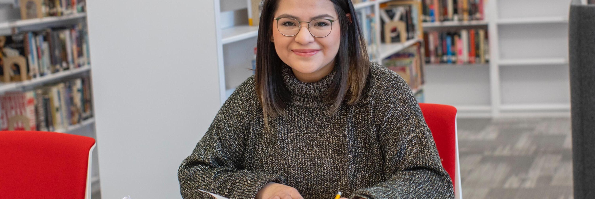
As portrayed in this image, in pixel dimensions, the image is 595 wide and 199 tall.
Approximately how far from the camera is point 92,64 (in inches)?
90.7

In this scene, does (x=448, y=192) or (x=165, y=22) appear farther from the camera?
(x=165, y=22)

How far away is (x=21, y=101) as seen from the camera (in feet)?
11.7

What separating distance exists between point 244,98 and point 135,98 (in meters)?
0.90

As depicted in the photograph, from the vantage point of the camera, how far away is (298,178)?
1.41 m

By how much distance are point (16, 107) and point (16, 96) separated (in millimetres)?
56

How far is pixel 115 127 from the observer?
232cm

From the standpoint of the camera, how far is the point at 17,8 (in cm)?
370

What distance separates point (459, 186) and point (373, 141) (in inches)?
12.1

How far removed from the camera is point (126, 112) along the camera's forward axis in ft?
7.57

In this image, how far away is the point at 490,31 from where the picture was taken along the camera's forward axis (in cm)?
505

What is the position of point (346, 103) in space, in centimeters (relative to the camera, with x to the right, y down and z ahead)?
(10, 1, 141)

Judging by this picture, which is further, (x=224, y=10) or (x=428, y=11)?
(x=428, y=11)

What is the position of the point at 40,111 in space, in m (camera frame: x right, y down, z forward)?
(-1.31, 0.06, 3.70)

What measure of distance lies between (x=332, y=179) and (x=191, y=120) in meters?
0.96

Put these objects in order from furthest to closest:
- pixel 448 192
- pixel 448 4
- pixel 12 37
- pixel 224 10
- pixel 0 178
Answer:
pixel 448 4, pixel 12 37, pixel 224 10, pixel 0 178, pixel 448 192

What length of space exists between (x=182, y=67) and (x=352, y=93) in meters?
0.96

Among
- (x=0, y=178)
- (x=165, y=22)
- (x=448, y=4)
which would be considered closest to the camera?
(x=0, y=178)

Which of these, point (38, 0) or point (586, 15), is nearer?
point (586, 15)

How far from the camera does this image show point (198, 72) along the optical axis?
7.28ft

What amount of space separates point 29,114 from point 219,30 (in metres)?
1.81

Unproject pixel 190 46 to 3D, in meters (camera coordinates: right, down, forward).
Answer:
(-0.33, -0.16, 2.21)

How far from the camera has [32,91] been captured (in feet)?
12.0
